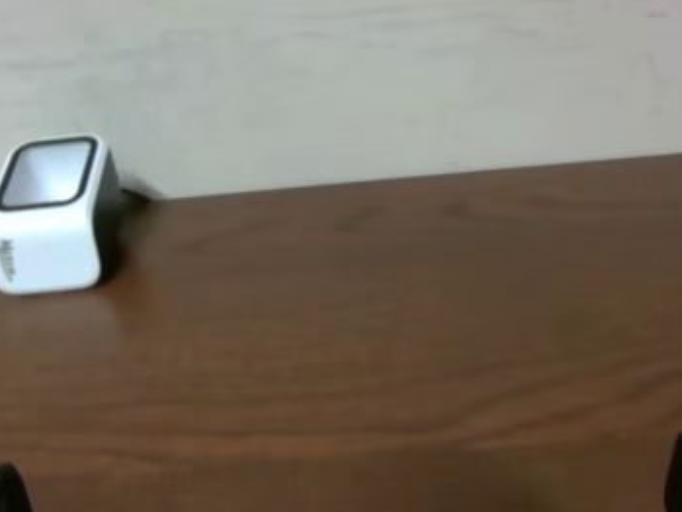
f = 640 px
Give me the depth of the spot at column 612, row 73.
About 556 mm from the camera.

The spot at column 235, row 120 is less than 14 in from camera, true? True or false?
false

